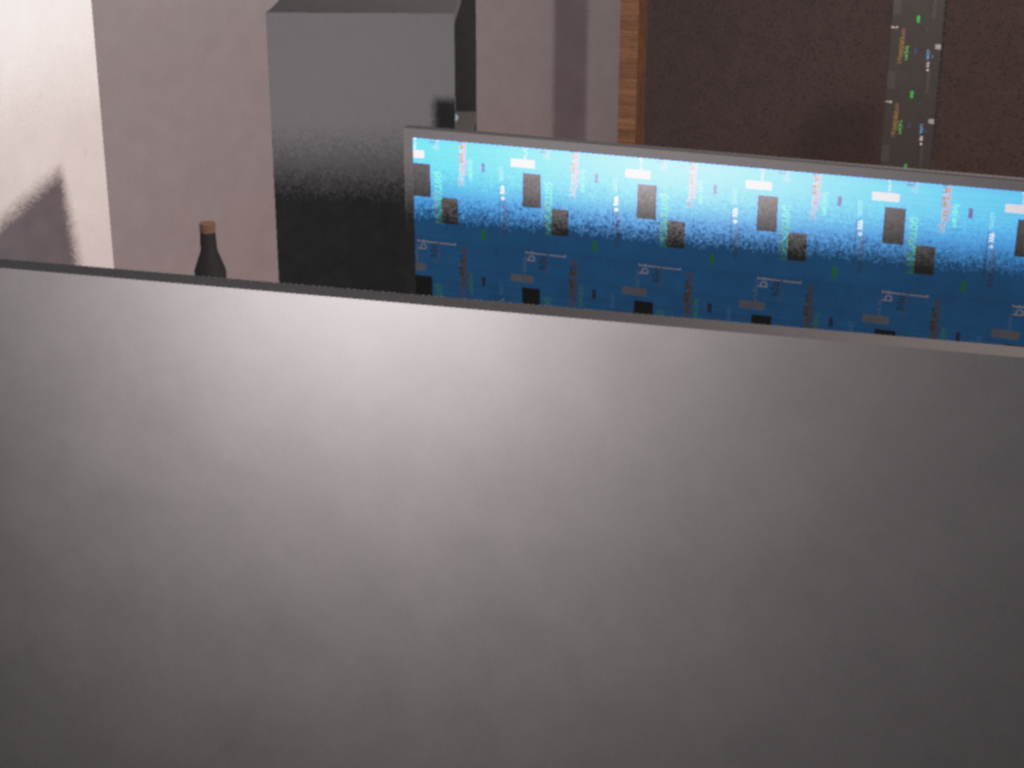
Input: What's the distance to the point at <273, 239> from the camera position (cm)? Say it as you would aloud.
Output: Four hundred eighty-eight centimetres
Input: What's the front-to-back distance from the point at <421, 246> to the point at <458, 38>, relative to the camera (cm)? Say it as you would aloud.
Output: Fifty-four centimetres
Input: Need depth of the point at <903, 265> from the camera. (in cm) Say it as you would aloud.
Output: One hundred thirty-four centimetres
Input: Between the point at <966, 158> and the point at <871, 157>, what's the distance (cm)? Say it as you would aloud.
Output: Thirty-three centimetres
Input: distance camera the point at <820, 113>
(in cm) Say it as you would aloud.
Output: Five hundred fifty-one centimetres
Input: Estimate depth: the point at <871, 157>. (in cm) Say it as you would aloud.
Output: Five hundred forty-three centimetres
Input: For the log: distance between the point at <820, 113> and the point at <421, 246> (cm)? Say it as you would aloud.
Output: Four hundred twenty-three centimetres
